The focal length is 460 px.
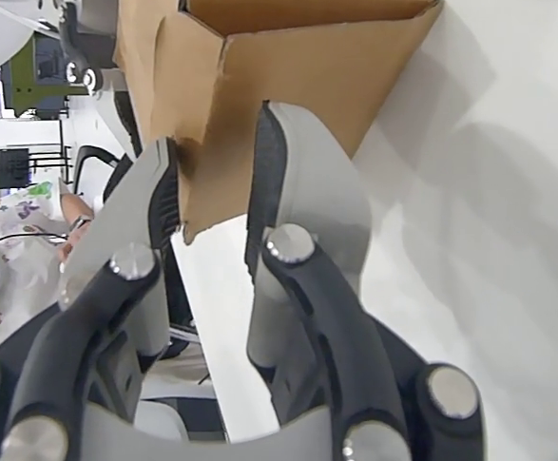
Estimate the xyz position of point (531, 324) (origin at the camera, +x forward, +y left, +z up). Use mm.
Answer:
(132, -66, -24)

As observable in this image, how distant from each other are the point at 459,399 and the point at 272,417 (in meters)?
0.253

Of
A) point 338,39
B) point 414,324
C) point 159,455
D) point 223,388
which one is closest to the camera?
point 159,455

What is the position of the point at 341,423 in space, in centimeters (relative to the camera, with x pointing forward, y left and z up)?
(7.0, -0.8, -2.7)

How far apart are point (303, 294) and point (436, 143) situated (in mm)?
86

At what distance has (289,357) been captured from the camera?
0.305ft

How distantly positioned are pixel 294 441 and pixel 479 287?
9.5 centimetres

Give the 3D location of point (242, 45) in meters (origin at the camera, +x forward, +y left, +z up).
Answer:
(0.101, 0.009, 0.043)

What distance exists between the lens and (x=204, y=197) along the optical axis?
14.1 cm

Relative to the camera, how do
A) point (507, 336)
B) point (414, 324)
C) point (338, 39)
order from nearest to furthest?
point (338, 39) < point (507, 336) < point (414, 324)

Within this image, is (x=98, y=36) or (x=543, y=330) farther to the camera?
(x=98, y=36)

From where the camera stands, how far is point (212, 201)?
147 mm

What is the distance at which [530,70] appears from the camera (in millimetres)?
115

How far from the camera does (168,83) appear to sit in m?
0.122

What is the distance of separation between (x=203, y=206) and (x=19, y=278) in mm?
1006

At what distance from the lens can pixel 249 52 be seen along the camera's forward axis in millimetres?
104

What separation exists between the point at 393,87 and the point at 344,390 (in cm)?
11.6

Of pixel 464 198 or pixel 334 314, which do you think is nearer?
pixel 334 314

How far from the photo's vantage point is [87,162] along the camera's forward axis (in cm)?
113.2

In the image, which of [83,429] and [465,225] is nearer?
[83,429]

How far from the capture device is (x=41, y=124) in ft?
17.445

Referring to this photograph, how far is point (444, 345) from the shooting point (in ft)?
0.532
